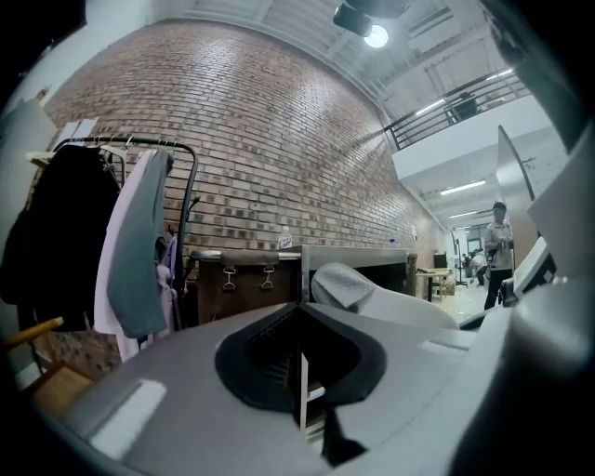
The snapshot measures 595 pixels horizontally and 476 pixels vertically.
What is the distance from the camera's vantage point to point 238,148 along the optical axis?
0.807 metres

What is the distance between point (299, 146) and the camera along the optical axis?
1088 millimetres

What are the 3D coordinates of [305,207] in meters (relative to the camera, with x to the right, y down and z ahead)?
(0.056, -0.211, 1.024)

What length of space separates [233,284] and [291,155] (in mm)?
1038

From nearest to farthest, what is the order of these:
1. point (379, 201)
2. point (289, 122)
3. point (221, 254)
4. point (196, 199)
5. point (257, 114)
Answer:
point (221, 254) < point (196, 199) < point (257, 114) < point (289, 122) < point (379, 201)

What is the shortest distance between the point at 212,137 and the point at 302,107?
108.5cm

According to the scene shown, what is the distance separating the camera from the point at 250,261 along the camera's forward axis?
0.346 metres

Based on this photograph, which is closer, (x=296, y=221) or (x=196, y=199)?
(x=196, y=199)

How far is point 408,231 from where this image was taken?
223.7cm

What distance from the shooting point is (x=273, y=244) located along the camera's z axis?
85.9 cm

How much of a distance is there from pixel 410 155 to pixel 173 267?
3560 mm

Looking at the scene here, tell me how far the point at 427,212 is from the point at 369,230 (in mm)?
4254

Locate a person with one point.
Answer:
[498, 250]

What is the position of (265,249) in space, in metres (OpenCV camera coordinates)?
(-0.194, 0.080, 0.827)

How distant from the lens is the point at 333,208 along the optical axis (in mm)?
1179

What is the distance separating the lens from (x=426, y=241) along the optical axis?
309.0 centimetres

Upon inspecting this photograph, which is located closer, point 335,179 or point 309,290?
point 309,290

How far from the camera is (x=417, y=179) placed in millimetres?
2246
